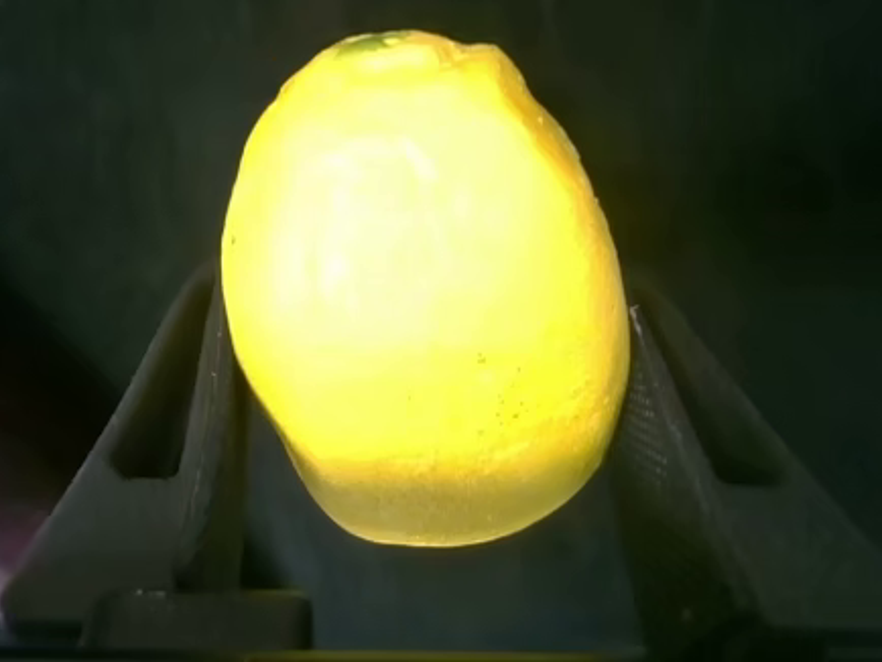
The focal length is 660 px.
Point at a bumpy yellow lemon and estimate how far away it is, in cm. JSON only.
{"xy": [425, 305], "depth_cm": 8.8}
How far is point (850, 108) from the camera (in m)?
0.11
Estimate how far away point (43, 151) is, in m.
0.12
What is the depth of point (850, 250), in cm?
12.1
